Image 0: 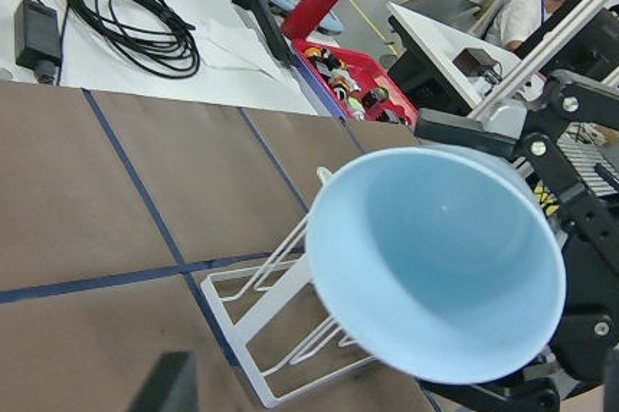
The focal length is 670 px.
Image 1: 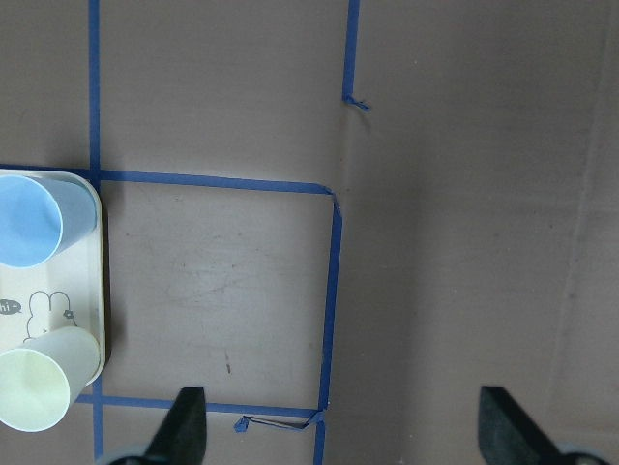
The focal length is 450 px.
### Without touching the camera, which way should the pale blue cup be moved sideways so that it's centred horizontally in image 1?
right

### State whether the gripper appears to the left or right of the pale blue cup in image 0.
left

